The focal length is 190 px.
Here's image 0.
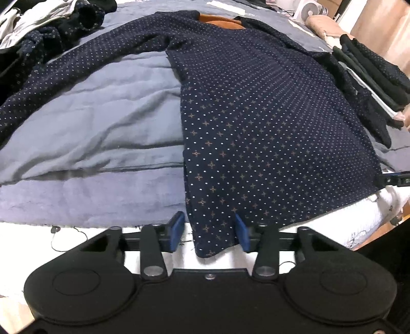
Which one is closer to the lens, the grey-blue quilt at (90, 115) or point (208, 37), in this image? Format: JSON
{"answer": "grey-blue quilt at (90, 115)"}
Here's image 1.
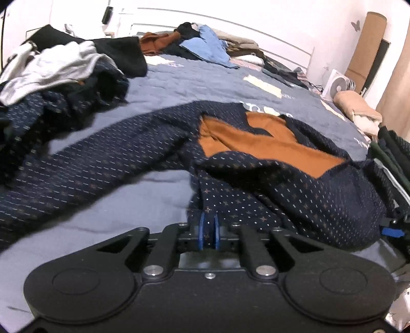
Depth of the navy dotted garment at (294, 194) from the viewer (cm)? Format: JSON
{"answer_cm": 19.4}
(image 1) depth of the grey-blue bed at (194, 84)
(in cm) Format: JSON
{"answer_cm": 53.6}
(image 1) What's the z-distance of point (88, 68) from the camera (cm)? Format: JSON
{"answer_cm": 25.2}
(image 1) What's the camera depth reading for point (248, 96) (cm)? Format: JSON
{"answer_cm": 58.4}
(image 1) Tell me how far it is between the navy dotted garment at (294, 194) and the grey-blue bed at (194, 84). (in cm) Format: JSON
{"answer_cm": 46.4}
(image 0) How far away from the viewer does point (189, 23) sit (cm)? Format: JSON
{"answer_cm": 32.9}
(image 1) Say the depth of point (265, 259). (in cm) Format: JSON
{"answer_cm": 6.6}
